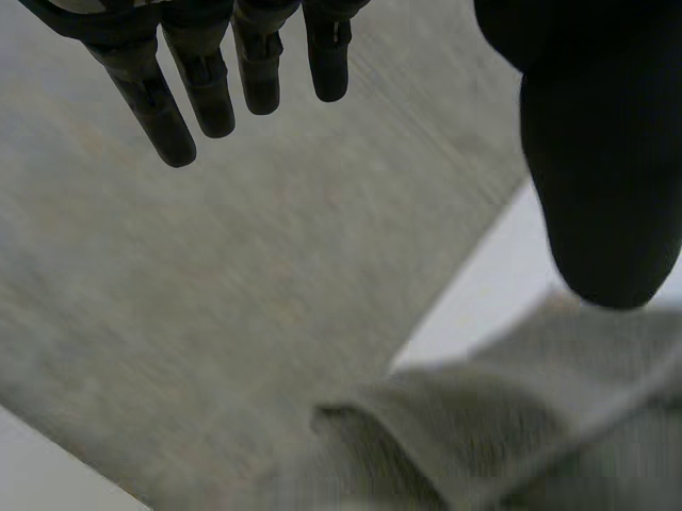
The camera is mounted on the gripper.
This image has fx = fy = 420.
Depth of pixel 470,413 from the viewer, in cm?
about 18.8 cm

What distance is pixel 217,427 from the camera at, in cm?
about 48.3 cm

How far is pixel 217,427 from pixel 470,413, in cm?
about 37.9 cm

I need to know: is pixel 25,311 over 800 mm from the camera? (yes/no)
no

